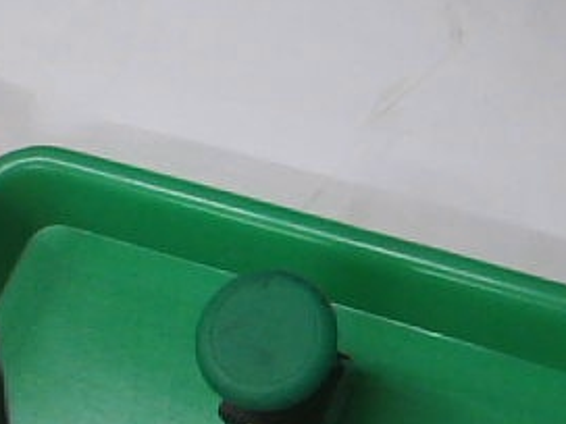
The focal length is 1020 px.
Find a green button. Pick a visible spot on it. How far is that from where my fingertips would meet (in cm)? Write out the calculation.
Where the fingertips would meet: at (324, 383), depth: about 11.7 cm
Green button: at (269, 325), depth: about 27.1 cm
Forward = object depth - fingertip depth = 27.1 - 11.7 = 15.4 cm
Right of the fingertips: about -1.0 cm
Down from the fingertips: about 2.7 cm
Total distance = sqrt(forward^2 + right^2 + down^2) = sqrt(15.4^2 + (-1.0)^2 + 2.7^2) = 15.7 cm
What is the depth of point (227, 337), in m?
0.271
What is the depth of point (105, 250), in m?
0.371
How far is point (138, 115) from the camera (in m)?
0.400
